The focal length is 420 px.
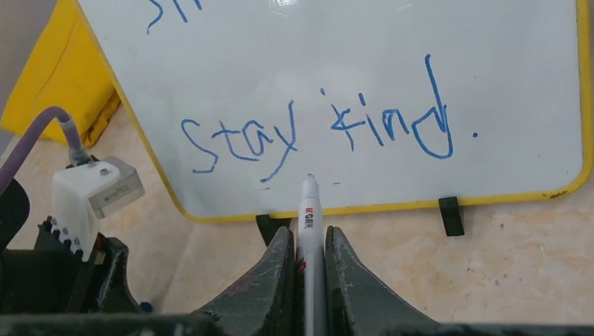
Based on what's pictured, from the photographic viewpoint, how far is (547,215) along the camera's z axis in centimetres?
28.7

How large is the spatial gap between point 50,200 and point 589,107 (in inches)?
24.59

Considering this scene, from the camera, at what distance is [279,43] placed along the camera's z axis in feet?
0.956

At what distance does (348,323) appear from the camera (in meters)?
0.070

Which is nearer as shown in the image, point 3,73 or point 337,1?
point 337,1

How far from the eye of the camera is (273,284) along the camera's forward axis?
93 mm

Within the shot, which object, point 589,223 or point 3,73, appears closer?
point 589,223

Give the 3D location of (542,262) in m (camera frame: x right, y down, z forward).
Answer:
(0.172, 0.066, 0.275)

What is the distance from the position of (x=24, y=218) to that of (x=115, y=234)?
0.816 ft

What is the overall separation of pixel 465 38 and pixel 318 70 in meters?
0.098

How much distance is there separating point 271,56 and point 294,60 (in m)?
0.018

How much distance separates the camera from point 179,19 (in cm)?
31.3

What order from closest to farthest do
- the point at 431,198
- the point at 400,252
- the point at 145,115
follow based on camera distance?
the point at 431,198
the point at 400,252
the point at 145,115

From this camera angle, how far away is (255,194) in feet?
1.193

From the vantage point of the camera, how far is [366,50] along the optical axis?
0.884ft

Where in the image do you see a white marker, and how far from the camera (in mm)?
(309, 219), 152 mm

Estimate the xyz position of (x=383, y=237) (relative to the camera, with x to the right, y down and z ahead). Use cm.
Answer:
(7.2, 5.8, 33.8)

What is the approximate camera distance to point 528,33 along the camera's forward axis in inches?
8.93
